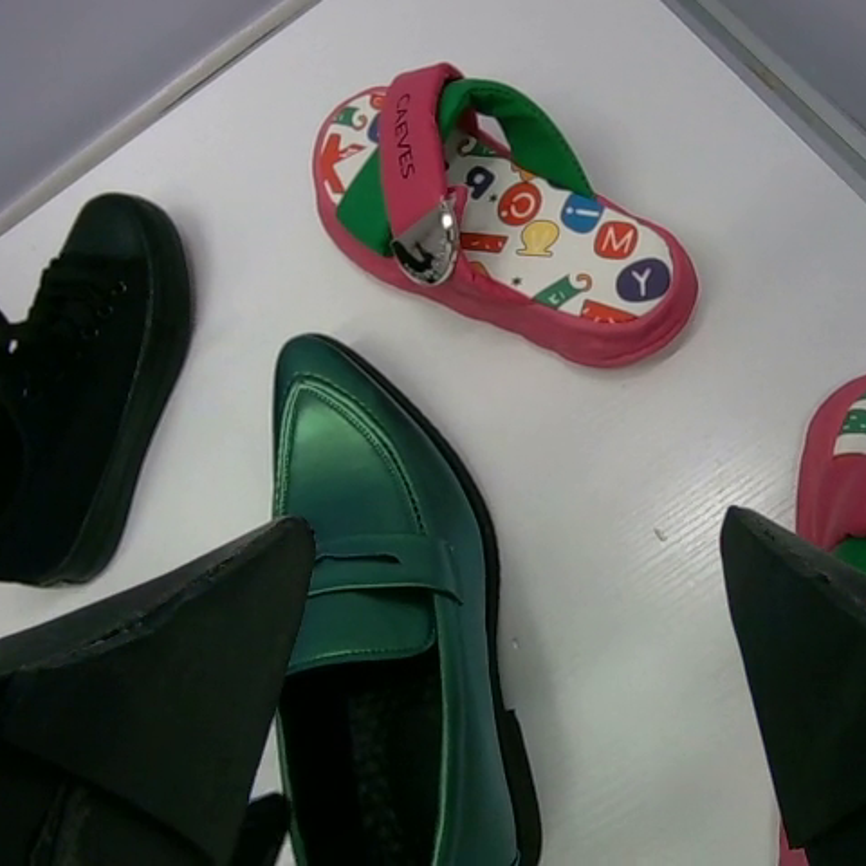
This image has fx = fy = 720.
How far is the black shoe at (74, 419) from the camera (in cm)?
45.0
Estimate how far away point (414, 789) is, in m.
0.31
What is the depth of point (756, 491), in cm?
35.4
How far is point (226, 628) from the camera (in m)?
0.11
